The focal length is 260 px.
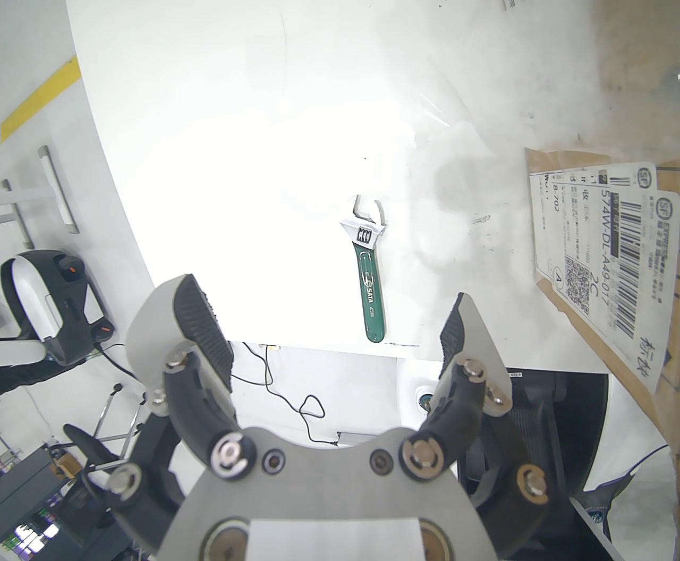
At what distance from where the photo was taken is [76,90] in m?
1.02

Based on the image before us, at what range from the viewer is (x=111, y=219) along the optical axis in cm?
124.6

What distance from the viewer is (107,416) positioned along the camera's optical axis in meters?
2.11

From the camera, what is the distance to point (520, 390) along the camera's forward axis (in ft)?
2.03

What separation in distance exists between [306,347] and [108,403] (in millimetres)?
2405

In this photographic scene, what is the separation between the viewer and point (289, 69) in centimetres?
20.7

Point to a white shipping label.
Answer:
[600, 249]

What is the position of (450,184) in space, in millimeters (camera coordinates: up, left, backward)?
(81, -98, -204)

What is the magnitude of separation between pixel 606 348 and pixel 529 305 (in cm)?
13.7

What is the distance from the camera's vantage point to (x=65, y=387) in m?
2.21

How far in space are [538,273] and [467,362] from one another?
16.9 centimetres

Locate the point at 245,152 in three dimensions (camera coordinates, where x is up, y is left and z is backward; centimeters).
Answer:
(13.1, 8.5, -24.8)

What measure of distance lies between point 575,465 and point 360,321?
74.7 cm

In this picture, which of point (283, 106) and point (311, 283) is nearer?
point (283, 106)

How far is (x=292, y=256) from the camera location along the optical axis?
0.913ft

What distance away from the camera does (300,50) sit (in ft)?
0.65

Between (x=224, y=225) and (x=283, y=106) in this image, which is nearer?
(x=283, y=106)

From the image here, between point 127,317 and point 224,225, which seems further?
point 127,317
